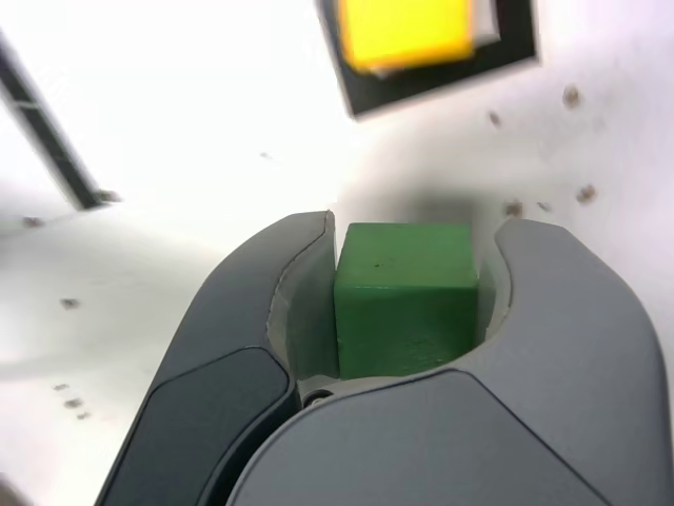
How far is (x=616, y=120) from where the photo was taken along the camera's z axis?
0.695 feet

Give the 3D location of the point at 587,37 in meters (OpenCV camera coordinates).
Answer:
(0.122, -0.104, 0.196)

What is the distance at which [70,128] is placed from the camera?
0.797 feet

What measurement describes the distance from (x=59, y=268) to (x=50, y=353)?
0.305 feet

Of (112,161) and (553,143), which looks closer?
(553,143)

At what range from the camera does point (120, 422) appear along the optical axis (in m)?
0.373

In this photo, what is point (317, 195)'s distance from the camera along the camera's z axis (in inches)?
9.77

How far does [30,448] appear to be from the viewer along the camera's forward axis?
409 millimetres

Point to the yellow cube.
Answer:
(404,31)

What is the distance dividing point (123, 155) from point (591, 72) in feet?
0.858

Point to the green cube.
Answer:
(407, 327)

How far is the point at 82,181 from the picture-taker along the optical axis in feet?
0.850

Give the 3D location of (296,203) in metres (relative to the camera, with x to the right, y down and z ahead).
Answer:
(-0.023, -0.030, 0.252)

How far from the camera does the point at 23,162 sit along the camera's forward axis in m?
0.257

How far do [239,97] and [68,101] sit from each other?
102mm

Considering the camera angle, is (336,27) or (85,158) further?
(85,158)

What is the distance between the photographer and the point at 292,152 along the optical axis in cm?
23.7

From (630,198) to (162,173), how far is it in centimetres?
27.4

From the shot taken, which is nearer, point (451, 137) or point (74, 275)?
point (451, 137)
